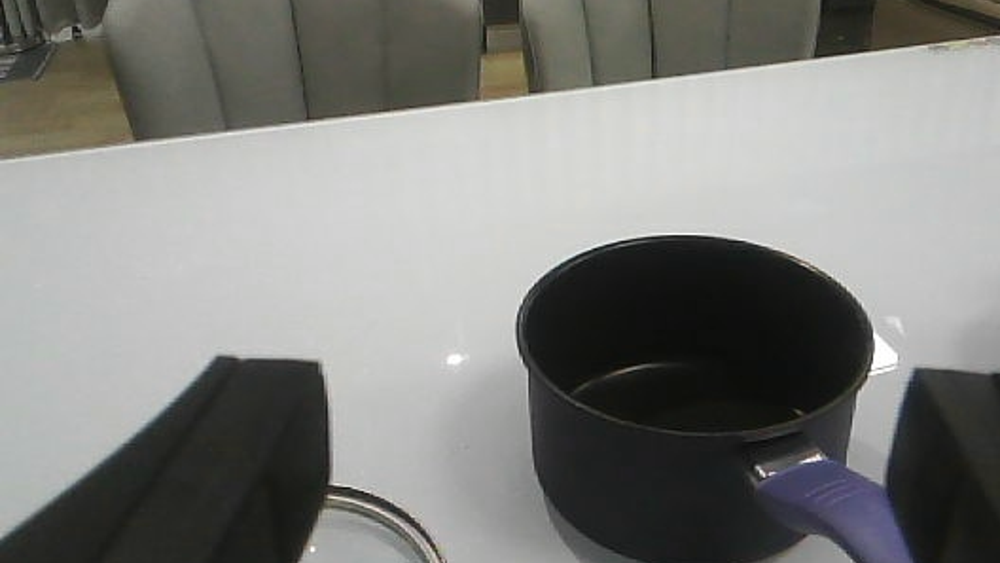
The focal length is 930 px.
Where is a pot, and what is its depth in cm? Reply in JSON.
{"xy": [696, 363], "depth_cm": 54.2}
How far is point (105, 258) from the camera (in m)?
0.676
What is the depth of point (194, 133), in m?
1.263
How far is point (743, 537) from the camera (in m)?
0.410
